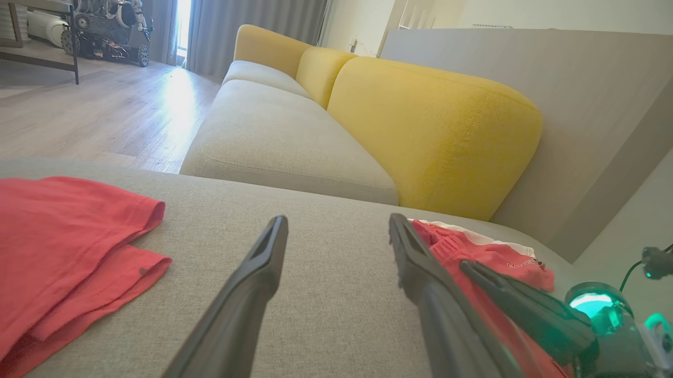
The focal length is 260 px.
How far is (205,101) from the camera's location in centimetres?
211.7

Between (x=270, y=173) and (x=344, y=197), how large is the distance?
19.7cm

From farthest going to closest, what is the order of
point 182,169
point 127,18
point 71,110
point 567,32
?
point 127,18
point 71,110
point 567,32
point 182,169

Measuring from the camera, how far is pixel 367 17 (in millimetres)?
1958

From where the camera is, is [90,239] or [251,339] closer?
[251,339]

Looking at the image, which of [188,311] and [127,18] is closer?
[188,311]

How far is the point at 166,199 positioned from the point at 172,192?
0.022m

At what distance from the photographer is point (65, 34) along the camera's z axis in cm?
205.1

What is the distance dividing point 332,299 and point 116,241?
0.645ft

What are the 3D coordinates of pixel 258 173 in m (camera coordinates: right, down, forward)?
(-0.173, -0.061, 0.571)

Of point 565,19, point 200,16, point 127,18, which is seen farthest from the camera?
point 200,16

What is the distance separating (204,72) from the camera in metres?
3.117

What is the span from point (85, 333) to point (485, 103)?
778 millimetres

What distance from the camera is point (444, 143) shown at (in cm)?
67.3

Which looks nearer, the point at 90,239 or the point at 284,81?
the point at 90,239

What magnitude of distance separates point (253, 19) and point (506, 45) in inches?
122.04

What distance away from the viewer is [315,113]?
114.5cm

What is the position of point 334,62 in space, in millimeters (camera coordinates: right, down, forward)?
(-14, -881, 1623)

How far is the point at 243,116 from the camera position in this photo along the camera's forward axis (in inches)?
30.13

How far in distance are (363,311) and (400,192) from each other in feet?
1.950

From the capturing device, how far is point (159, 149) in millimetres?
1175

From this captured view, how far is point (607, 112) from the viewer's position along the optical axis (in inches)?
23.76

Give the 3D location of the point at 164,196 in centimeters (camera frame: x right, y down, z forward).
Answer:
(-21.5, -0.5, 31.7)
